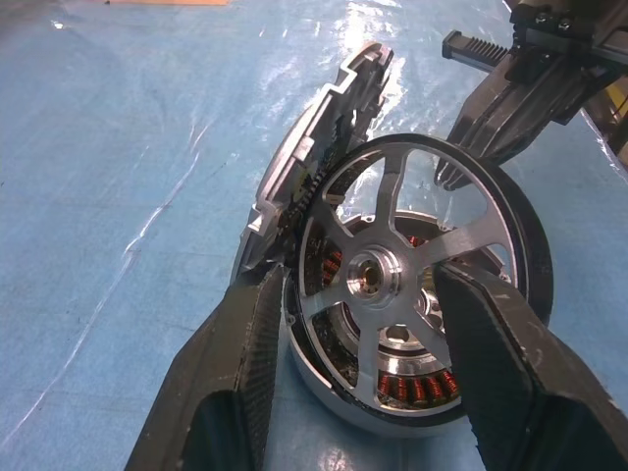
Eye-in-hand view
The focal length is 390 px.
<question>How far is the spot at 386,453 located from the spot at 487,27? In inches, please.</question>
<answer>roughly 17.1 inches</answer>
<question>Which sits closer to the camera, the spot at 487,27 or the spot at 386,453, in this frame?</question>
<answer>the spot at 386,453</answer>
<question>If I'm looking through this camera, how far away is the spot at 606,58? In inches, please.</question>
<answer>roughly 6.1 inches</answer>
